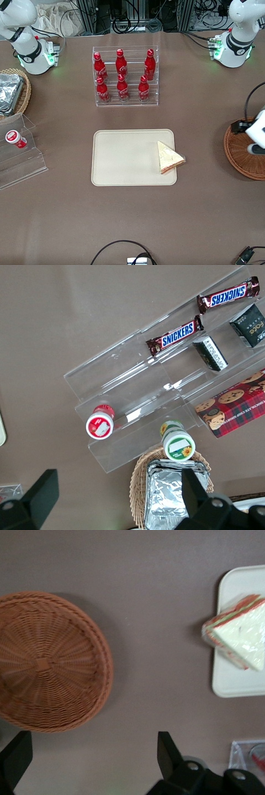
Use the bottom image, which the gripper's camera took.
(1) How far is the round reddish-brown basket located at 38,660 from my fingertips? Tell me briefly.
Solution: The gap is 334 millimeters.
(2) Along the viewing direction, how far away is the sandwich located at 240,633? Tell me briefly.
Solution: 394 millimeters.
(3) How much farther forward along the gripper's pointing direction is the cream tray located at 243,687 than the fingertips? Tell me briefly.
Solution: 302 millimeters ahead.
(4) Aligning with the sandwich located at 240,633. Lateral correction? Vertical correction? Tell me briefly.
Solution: Translate 249 millimeters right and 72 millimeters up.
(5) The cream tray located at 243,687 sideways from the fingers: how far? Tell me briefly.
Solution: From here, 304 millimeters right.
